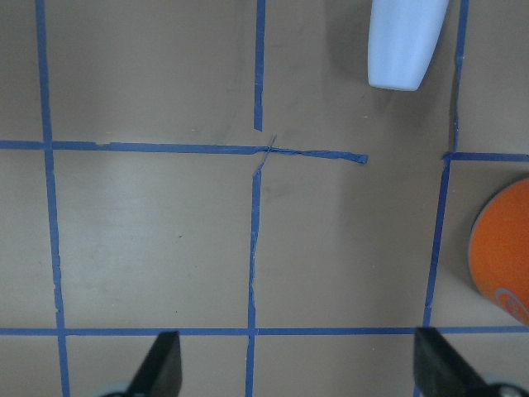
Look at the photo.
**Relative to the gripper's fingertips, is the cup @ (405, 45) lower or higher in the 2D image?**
higher

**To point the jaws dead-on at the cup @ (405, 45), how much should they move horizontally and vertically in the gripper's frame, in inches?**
right by 5.0 inches, then up by 7.5 inches

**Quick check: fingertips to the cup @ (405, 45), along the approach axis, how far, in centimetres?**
25.4 centimetres

